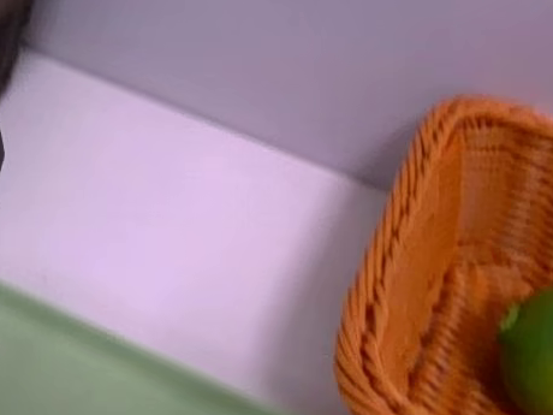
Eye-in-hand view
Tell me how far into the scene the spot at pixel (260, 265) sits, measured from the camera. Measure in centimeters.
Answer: 41.1 cm
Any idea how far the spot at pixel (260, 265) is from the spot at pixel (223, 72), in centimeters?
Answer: 11.5 cm
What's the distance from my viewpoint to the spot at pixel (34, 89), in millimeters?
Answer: 468 mm
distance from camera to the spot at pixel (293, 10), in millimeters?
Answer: 400 mm
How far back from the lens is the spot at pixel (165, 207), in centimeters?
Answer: 42.5 cm
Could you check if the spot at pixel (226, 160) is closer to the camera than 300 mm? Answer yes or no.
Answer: no
